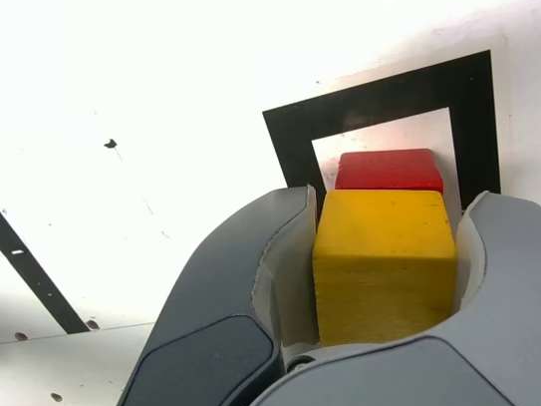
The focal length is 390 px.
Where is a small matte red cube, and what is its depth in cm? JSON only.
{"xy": [389, 169], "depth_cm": 15.4}
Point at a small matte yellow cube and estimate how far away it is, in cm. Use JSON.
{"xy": [384, 255], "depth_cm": 10.7}
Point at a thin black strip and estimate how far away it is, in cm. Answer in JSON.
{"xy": [14, 248], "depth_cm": 23.6}
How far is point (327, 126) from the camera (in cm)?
17.5
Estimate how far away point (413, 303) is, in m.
0.11
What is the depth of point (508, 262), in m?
0.08
